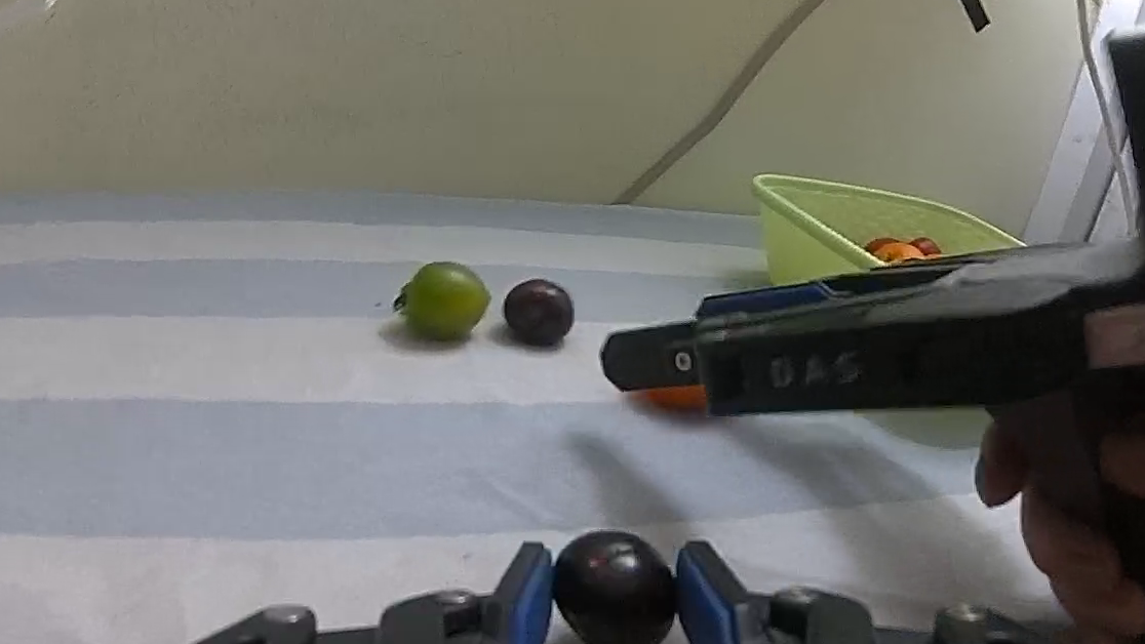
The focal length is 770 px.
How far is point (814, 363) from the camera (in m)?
0.16
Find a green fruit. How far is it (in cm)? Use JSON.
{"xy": [444, 302], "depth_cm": 27.1}
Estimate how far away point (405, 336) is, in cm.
27.9
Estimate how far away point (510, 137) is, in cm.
45.6
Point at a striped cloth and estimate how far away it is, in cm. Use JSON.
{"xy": [80, 431], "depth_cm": 19.0}
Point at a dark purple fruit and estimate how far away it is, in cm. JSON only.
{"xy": [616, 588], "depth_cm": 14.4}
